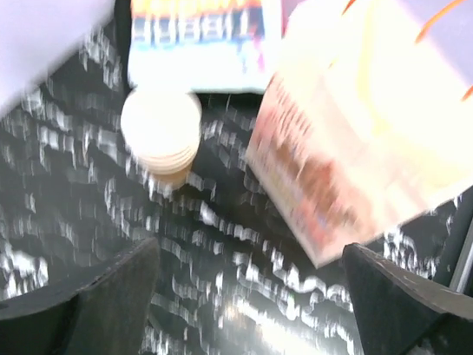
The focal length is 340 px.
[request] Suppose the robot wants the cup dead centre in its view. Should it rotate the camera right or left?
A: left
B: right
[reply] A
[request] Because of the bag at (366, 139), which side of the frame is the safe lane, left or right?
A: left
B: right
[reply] A
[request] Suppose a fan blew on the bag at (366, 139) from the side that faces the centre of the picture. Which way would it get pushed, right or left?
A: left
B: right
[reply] B
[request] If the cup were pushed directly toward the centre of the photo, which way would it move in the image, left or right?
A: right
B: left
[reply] A
